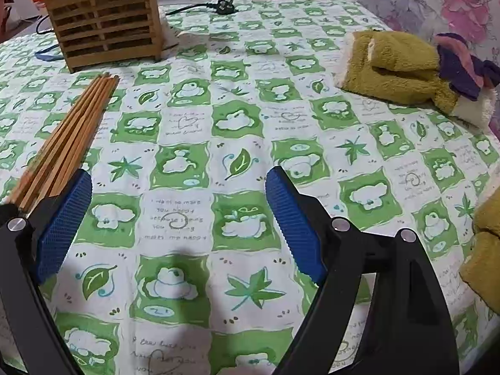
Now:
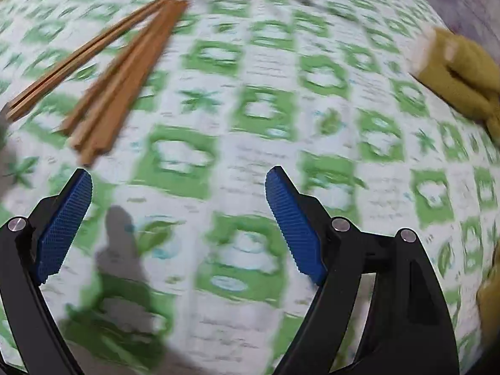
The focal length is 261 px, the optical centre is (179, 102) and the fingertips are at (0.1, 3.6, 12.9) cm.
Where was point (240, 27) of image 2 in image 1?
[160, 93]
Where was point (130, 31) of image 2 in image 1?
[70, 115]
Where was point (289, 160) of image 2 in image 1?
[204, 204]
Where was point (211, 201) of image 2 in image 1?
[137, 248]
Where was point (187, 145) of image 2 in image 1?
[117, 206]
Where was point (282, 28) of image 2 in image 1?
[199, 83]
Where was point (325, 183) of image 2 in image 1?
[240, 217]
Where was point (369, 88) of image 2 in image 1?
[286, 117]
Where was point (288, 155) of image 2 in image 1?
[202, 200]
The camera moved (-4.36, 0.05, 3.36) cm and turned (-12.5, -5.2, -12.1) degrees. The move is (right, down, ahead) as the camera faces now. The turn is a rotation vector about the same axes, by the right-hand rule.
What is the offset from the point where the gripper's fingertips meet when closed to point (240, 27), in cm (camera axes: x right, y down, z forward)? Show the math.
Match in image 1: (160, 93)
Lens distortion: small
Without the rotation = (160, 93) rotated by (12.5, 5.2, 12.1) degrees = (192, 34)
Disparity in x = 192 - 240 = -48 px
Pixels from centre = 192 - 179 = 13 px
Depth = (focal length × move right - pixels from centre × move ahead) / disparity = (261 × (-4.36) - 13 × 3.36) / (-48) = (-1137.96 - 43.68) / (-48) = -1181.64 / (-48) = 24.6 cm
Right of the camera ≈ 6.0 cm
Down from the camera ≈ -7.4 cm
From the fingertips = (right, down, depth) - fingertips = (6.0, -7.4, 24.6) - (0.1, 3.6, 12.9) = (5.9, -11.0, 11.7) cm
Between the fingers? no
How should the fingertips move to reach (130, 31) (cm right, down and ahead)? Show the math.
Match in image 1: (70, 115)
Lens distortion: too large to triangulate
Estimated depth ≈ 24.3 cm
Right of the camera ≈ -4.7 cm
Down from the camera ≈ -6.9 cm
From the fingertips = (right, down, depth) - fingertips = (-4.7, -6.9, 24.3) - (0.1, 3.6, 12.9) = (-4.8, -10.5, 11.4) cm
Between the fingers? no
